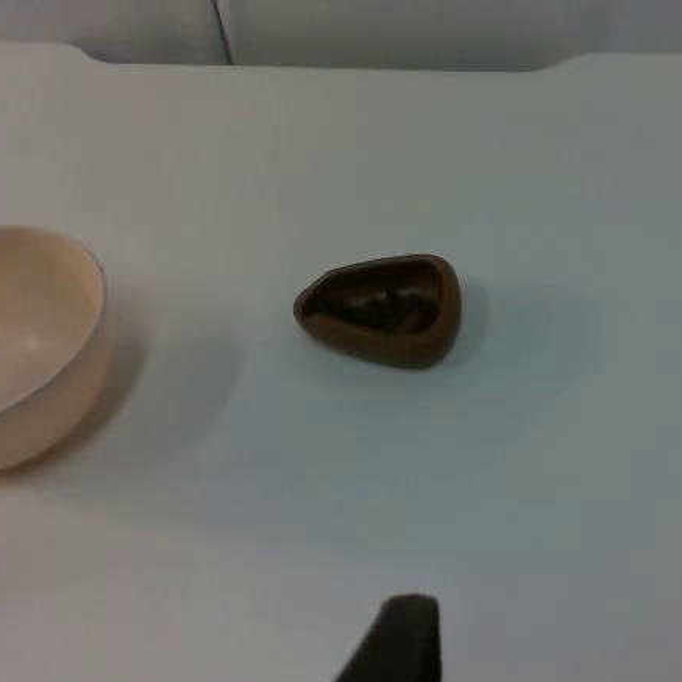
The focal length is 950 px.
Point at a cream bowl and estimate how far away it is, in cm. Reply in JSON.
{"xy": [31, 353], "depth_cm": 54.0}
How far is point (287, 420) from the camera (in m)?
0.511
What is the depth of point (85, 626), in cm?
43.7
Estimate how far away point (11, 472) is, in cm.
49.6
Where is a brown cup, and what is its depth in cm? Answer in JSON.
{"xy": [380, 309], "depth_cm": 54.9}
